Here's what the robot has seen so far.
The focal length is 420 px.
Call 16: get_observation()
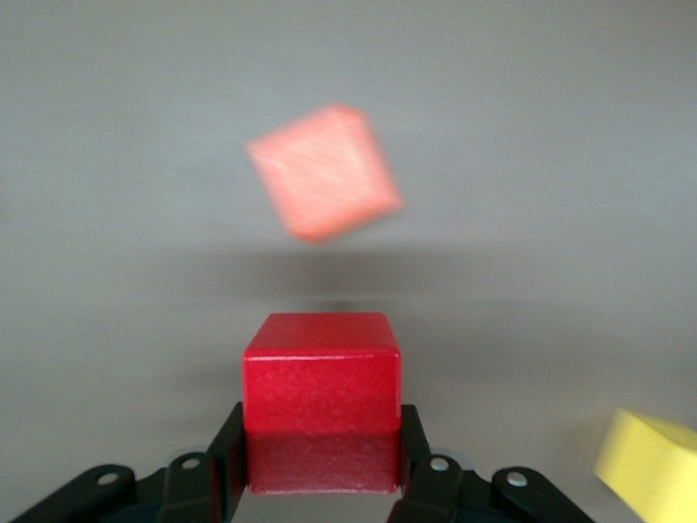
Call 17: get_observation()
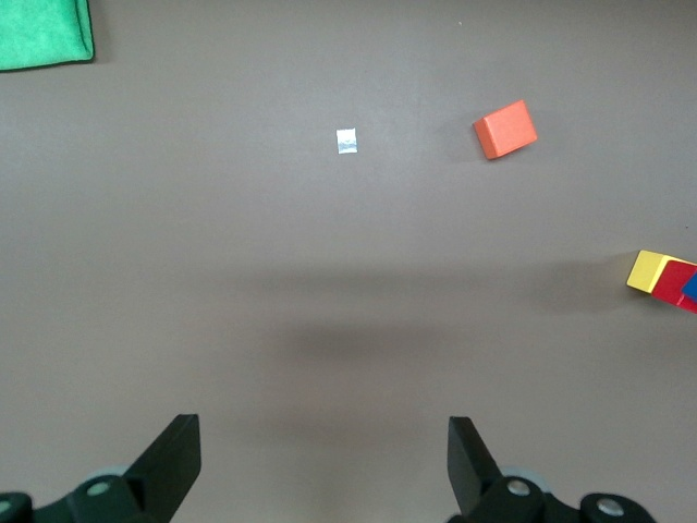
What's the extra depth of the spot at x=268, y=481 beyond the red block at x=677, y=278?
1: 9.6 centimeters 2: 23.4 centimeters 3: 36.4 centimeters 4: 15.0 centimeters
4

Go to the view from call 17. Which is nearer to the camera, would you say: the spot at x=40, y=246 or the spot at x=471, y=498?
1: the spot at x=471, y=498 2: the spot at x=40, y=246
1

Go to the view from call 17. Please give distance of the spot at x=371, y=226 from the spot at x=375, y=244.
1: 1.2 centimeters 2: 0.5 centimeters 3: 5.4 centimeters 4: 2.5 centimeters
4

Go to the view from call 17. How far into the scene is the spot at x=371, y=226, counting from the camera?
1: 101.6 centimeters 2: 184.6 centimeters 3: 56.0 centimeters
3

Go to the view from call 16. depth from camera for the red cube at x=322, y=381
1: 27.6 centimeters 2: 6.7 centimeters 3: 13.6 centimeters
3

